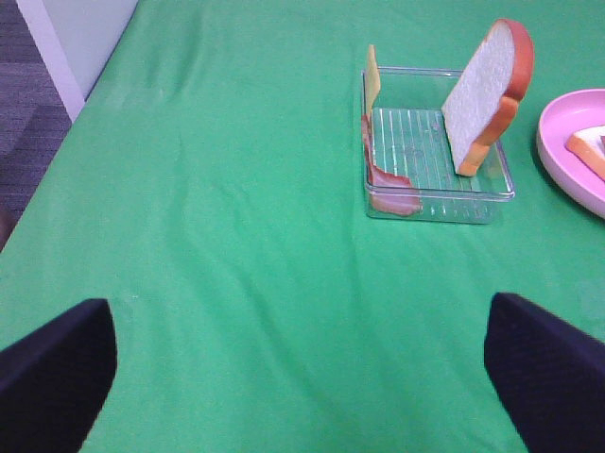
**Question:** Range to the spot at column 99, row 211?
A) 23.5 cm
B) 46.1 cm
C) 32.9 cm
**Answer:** B)

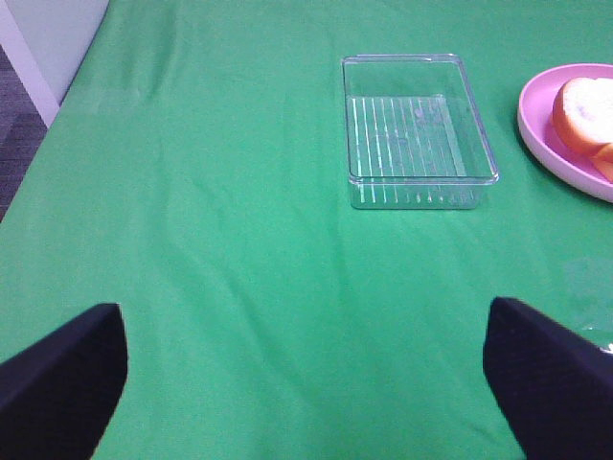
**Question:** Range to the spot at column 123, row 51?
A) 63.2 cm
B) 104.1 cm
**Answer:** A)

